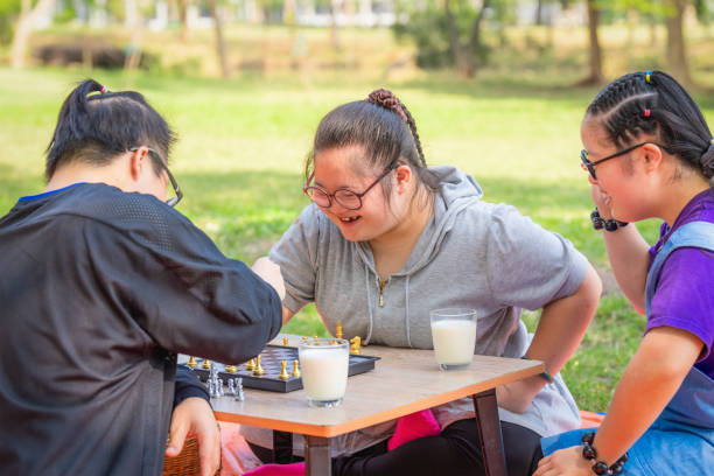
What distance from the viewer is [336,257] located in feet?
11.0

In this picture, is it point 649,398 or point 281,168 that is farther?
point 281,168

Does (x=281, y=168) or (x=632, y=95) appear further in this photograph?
(x=281, y=168)

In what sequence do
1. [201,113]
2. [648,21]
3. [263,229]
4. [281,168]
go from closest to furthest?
[263,229]
[281,168]
[201,113]
[648,21]

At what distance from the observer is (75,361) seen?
204cm

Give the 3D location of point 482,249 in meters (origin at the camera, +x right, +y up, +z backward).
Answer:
(0.43, -0.04, -3.12)

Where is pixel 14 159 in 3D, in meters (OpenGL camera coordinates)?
(-5.67, 1.30, -15.20)

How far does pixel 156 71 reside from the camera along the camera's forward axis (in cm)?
3428

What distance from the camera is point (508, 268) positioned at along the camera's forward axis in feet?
10.1

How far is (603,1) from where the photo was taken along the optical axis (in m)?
22.7

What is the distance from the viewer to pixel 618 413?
2.33m

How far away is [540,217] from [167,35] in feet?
125

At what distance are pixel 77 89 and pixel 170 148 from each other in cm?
29

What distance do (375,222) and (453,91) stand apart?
24.2 m

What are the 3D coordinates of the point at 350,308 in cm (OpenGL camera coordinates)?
(-2, -25, -326)

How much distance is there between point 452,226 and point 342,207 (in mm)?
410

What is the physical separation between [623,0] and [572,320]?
20.1 meters

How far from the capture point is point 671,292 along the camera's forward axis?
2.31 metres

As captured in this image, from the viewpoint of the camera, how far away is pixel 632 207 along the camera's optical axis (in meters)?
2.57

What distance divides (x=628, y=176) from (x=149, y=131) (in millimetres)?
1311

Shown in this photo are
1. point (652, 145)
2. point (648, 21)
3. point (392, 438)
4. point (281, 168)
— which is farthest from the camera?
point (648, 21)

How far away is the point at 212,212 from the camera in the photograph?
10016mm

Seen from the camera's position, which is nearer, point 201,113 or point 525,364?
point 525,364
